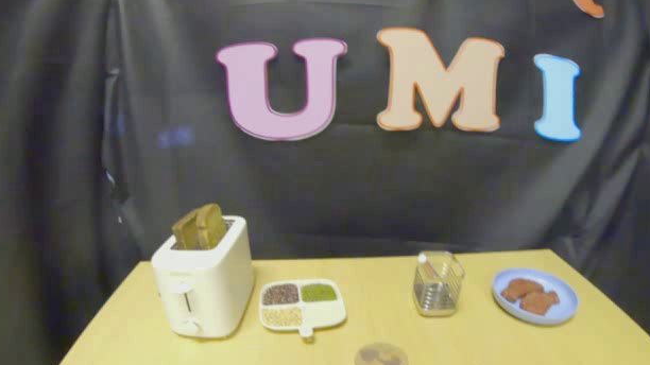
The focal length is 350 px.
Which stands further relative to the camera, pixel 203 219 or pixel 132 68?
pixel 132 68

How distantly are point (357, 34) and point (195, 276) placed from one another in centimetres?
74.1

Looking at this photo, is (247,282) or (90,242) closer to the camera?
(247,282)

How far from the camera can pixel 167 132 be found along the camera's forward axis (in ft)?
2.829

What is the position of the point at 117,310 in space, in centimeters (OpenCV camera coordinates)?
(-43.5, 27.3, 57.9)

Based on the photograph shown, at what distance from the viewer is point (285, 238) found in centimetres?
94.6

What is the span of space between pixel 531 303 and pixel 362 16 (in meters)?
0.862

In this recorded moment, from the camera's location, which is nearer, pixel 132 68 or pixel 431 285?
pixel 431 285

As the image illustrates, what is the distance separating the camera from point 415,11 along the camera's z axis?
0.803 meters

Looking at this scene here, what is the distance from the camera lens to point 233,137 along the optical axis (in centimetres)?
87.8

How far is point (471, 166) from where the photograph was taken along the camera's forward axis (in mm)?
901

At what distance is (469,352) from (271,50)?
0.876 metres

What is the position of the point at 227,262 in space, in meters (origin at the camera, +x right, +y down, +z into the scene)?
(-0.155, 0.140, 0.520)

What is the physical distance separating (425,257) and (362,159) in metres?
0.366

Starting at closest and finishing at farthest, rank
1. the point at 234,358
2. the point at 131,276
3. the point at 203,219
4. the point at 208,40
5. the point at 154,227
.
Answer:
1. the point at 234,358
2. the point at 203,219
3. the point at 131,276
4. the point at 208,40
5. the point at 154,227

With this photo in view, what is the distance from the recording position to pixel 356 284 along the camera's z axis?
691 millimetres

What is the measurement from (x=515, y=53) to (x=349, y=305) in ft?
2.940

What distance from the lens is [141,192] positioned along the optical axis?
2.925 feet

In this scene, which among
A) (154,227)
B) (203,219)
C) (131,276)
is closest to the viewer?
(203,219)

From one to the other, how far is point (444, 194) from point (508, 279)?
334mm

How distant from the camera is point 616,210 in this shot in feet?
3.020

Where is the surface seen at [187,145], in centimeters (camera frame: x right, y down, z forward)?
(-36.1, -12.5, 87.6)

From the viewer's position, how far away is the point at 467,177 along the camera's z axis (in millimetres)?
908
